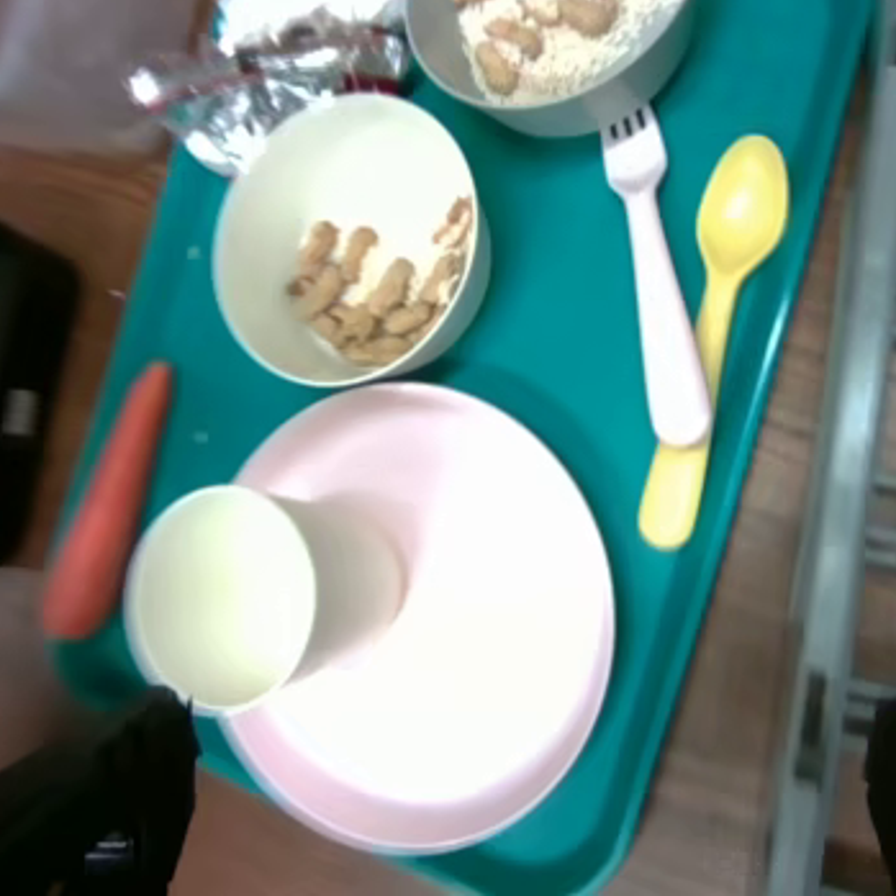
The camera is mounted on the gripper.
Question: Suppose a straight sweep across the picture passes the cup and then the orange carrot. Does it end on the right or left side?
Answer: left

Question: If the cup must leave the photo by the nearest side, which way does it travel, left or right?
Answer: left

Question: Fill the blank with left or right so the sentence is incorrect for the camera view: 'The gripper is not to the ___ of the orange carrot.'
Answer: right

